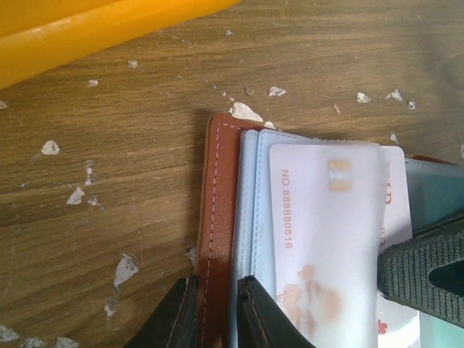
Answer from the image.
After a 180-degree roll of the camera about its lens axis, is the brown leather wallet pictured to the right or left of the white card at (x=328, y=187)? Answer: Right.
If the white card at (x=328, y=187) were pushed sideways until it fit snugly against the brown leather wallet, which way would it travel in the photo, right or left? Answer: Left.
